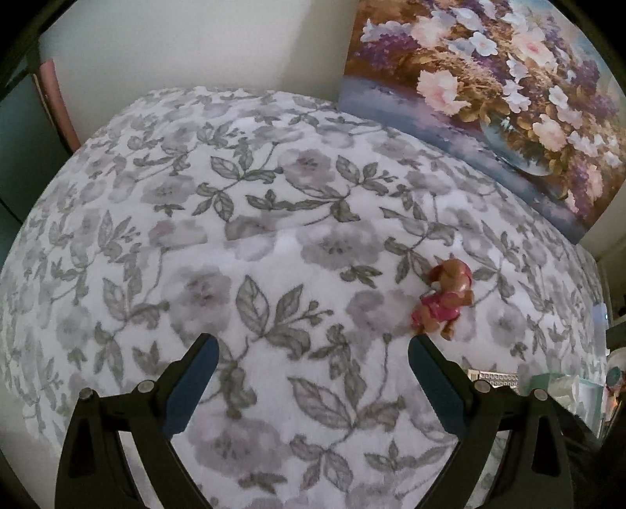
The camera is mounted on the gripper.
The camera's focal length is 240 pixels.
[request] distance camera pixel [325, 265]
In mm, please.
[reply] 215 millimeters.
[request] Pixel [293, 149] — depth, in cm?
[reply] 28.2 centimeters.
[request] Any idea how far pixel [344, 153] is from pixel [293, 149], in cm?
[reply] 6.6 centimeters.
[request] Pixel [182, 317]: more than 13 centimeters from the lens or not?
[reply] Yes.
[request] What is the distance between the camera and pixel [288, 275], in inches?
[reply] 8.1 inches.
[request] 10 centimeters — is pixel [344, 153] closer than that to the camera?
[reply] No.
